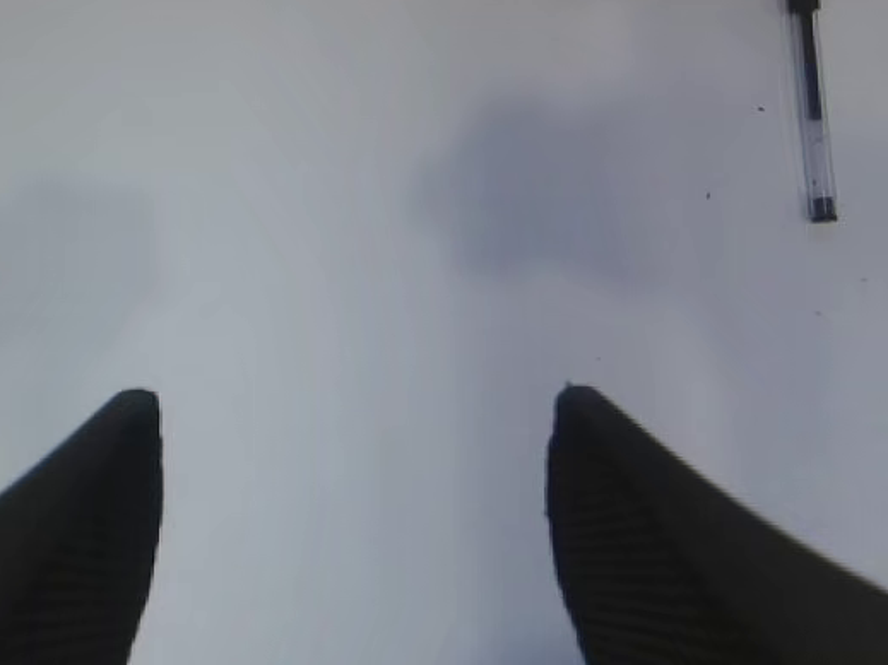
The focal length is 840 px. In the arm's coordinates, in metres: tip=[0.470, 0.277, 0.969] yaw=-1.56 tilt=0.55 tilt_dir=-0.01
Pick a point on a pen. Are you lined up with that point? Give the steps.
Pen: at (816, 173)
Where the gripper would land: (340, 408)
Offset right in the image ≈ 0.182 m
Offset up in the image ≈ 0.091 m
Image right, in the arm's axes = (cos(yaw), sin(yaw)) = (cos(-1.56), sin(-1.56)) = (0.011, -1.000)
Image up, in the arm's axes = (-sin(yaw), cos(yaw)) = (1.000, 0.011)
Move = offset right · image right + offset up · image up = 0.182 · (0.011, -1.000) + 0.091 · (1.000, 0.011) = (0.093, -0.181) m
Goal = tip + move = (0.470, 0.277) + (0.093, -0.181) = (0.563, 0.096) m
Length of the move = √(0.093² + (-0.181)²) = 0.203 m
Lined up (within 0.02 m)? 0.203 ≥ 0.02, so no
